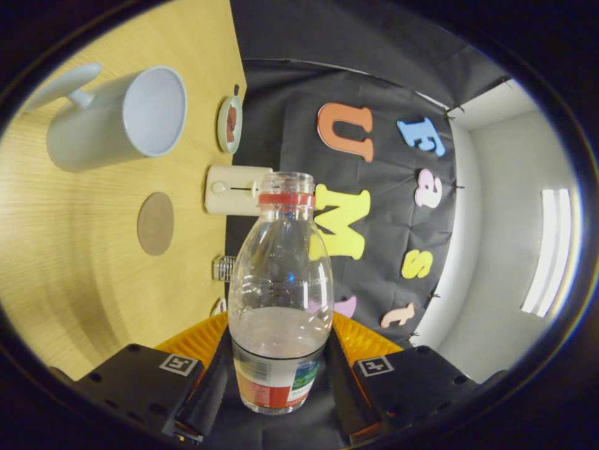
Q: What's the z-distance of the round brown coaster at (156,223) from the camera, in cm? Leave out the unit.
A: 25.2
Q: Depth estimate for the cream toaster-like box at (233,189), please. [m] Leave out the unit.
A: 0.437
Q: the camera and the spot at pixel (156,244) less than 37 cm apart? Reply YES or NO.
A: YES.
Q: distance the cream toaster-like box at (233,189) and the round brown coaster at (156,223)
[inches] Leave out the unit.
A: 8.5
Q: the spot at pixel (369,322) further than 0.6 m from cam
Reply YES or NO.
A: YES.
